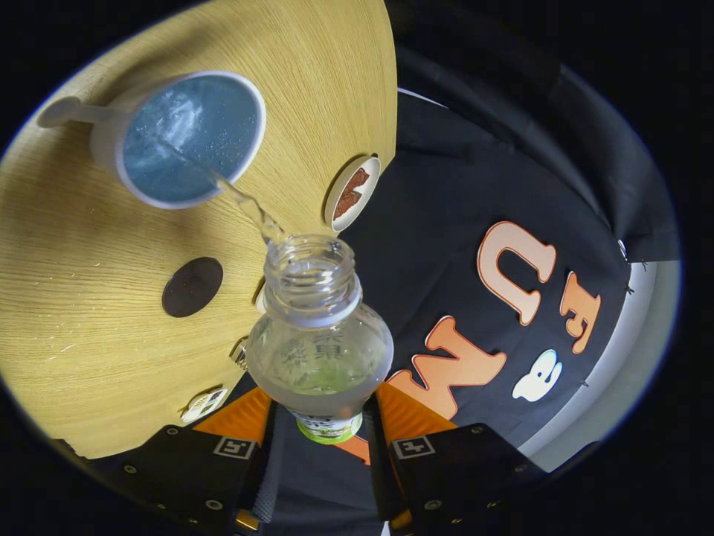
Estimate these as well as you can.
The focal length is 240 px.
1. How far away does the small dish at pixel <353, 192> sit from the point where this was shot? In cm, please.
Estimated at 57.9cm.
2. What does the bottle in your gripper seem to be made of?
The bottle seems to be made of clear plastic.
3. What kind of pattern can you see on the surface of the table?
The table has a fine, streaky wood-grain pattern.
4. Are the camera and the coaster at pixel <192, 287> less than 14cm apart? True or false?
False
5. distance the coaster at pixel <192, 287> and the small dish at pixel <353, 192>
In cm, please.
Looks like 44.0cm.
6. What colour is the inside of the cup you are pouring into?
The inside of the cup looks blue.
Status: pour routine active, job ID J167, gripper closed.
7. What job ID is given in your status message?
The job ID is J167.
